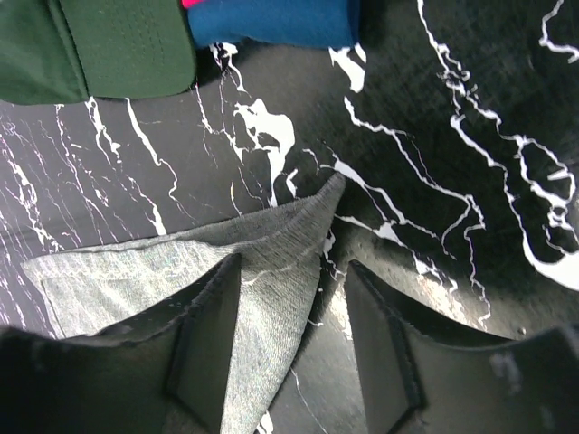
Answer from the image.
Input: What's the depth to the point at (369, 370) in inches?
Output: 4.1
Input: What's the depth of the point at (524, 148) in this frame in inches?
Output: 4.6
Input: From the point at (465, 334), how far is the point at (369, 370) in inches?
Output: 1.5
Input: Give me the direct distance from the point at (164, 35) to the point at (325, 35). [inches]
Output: 3.1
